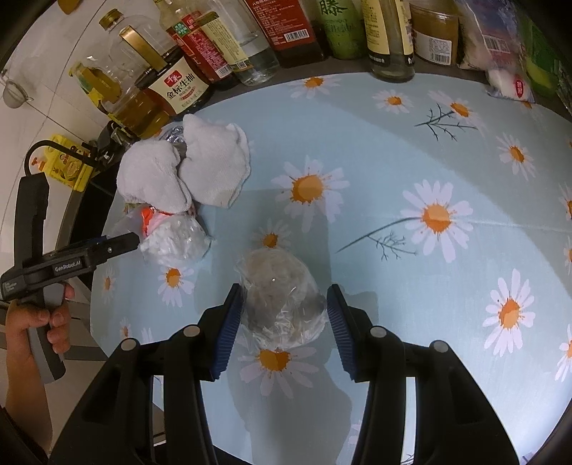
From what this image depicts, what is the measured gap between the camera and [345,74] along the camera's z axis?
0.205 meters

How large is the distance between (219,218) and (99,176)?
62.6 centimetres

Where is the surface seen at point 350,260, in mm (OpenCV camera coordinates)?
(47, 16, 148)

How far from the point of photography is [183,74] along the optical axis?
239mm

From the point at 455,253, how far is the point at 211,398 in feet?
0.764

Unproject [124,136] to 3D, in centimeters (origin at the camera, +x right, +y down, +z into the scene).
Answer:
(-36.4, -23.2, 36.5)

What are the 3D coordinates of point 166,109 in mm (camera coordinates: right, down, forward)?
(-196, -214, 286)

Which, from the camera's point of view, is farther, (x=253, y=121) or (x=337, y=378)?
(x=253, y=121)

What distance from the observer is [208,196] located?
7.69 inches

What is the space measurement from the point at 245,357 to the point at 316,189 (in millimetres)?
147

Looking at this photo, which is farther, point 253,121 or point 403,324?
point 253,121

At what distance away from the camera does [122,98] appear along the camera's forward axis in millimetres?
253

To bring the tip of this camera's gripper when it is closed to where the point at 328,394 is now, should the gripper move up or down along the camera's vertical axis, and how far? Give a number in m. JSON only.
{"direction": "down", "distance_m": 0.074}

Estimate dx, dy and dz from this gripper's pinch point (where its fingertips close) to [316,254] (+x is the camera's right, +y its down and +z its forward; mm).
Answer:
(23, -24, 30)

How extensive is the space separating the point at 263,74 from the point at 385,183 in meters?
0.232

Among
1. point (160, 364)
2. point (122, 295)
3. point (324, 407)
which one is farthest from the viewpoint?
point (122, 295)

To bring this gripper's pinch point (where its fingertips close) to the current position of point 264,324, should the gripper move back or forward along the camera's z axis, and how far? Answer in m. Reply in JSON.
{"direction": "back", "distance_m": 0.030}

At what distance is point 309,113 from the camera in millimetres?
204

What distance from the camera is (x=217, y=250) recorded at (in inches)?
7.67

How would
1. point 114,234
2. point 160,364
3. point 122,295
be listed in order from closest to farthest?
point 160,364 < point 114,234 < point 122,295

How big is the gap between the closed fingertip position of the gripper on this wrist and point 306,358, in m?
0.052

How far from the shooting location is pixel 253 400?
0.140 meters

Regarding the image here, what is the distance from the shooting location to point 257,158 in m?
0.210

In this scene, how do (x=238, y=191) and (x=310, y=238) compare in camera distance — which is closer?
(x=310, y=238)

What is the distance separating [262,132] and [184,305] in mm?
197

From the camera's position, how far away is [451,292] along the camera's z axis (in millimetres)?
113

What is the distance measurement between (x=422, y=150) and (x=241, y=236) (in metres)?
0.174
